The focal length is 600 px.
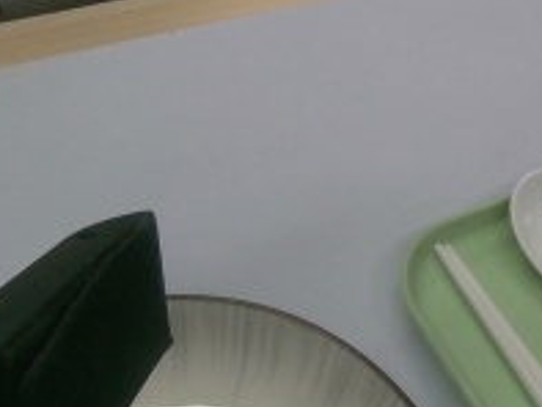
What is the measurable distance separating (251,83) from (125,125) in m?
0.071

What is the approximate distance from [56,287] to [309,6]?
0.354 m

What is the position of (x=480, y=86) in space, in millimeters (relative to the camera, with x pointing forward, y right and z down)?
(326, 119, -67)

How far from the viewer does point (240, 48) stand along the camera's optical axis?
1.196 ft

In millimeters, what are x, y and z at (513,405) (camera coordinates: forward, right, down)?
(195, 83, 70)

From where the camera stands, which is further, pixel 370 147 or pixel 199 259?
pixel 370 147

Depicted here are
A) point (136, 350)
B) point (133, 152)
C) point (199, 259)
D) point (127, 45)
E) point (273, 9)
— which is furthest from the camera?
point (273, 9)

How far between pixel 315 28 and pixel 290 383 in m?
0.247

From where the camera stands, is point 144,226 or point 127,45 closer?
point 144,226

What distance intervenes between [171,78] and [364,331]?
192 mm

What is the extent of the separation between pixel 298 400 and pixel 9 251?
5.65 inches

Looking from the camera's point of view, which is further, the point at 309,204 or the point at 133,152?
the point at 133,152

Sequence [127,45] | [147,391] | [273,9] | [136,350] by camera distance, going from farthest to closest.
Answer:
[273,9] > [127,45] > [147,391] > [136,350]

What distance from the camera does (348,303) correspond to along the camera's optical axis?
9.25 inches

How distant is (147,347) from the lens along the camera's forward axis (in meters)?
0.091

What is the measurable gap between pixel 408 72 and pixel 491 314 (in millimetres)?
170

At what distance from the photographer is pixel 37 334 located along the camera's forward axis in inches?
2.69

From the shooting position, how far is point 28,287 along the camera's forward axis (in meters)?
0.076

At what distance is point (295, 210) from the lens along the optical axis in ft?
0.888

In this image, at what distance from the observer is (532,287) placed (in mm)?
227

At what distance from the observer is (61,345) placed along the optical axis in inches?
2.82

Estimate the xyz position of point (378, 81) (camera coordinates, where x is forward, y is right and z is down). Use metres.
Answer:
(0.334, 0.061, -0.070)

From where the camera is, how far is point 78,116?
0.327 meters
